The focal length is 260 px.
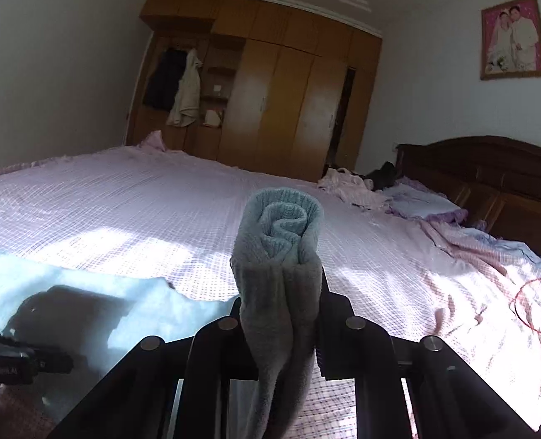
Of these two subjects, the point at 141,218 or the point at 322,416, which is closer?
the point at 322,416

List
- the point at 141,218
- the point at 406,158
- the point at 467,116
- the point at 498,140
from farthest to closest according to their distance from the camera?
1. the point at 406,158
2. the point at 467,116
3. the point at 498,140
4. the point at 141,218

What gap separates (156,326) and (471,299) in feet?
1.983

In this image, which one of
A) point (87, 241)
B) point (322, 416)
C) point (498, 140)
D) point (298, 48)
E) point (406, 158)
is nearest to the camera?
point (322, 416)

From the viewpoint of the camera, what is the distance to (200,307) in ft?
1.003

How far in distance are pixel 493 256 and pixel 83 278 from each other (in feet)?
3.432

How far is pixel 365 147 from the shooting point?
9.603 ft

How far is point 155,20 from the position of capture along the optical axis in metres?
2.441

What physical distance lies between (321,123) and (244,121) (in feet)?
3.136

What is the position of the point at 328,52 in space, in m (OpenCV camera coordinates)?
(0.704, -2.150, 2.672)

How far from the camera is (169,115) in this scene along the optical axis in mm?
3133

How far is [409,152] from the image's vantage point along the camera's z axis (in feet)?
6.247

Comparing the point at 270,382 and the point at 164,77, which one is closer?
the point at 270,382

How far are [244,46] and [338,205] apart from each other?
2627 millimetres

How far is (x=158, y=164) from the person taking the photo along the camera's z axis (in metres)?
1.143

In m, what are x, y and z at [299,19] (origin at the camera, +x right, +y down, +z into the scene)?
(0.319, -2.598, 2.509)

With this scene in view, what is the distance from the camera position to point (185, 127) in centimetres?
327.8

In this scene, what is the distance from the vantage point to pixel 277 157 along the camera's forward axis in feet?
9.987

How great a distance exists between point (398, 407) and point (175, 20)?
393.1 cm

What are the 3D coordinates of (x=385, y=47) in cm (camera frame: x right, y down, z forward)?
(146.7, -227.0, 251.1)

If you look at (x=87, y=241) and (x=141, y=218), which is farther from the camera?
(x=141, y=218)

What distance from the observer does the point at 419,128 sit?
72.63 inches

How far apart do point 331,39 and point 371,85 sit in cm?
81.6
